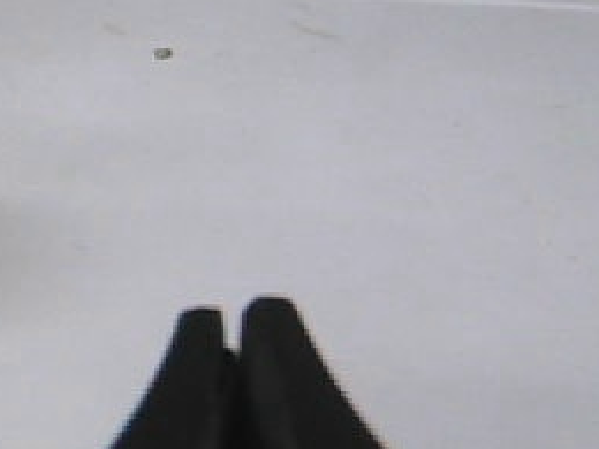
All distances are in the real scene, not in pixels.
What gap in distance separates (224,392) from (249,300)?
0.280 m

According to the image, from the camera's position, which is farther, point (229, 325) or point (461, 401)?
point (461, 401)

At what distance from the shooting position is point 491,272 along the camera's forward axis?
40.1 centimetres

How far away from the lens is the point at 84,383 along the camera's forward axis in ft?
1.113

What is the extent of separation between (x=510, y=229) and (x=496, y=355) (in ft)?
0.226

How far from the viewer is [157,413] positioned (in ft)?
0.303

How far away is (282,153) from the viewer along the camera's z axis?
1.466 feet

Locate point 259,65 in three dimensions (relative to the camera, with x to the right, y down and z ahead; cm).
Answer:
(-1.8, -7.1, 50.2)

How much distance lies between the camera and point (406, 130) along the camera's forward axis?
47.0 cm

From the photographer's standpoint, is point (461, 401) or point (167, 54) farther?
point (167, 54)

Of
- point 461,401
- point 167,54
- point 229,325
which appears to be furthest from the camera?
point 167,54

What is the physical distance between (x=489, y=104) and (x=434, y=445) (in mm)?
199

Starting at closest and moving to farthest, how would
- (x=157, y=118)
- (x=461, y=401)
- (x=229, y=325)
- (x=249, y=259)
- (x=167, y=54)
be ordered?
(x=229, y=325), (x=461, y=401), (x=249, y=259), (x=157, y=118), (x=167, y=54)

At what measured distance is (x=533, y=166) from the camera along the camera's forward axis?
457 mm

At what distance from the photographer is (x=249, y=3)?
1.800 feet

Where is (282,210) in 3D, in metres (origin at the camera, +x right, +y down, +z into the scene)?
(-0.006, -0.005, 0.417)

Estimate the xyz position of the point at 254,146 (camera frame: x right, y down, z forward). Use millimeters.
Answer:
(-18, -31, 449)

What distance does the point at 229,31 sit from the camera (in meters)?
0.525

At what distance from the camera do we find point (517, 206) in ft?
1.424

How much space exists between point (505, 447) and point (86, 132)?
0.203 metres

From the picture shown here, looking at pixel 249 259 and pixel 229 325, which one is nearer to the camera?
pixel 229 325

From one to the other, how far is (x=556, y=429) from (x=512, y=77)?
21.1 centimetres

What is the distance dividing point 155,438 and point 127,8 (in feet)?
1.531
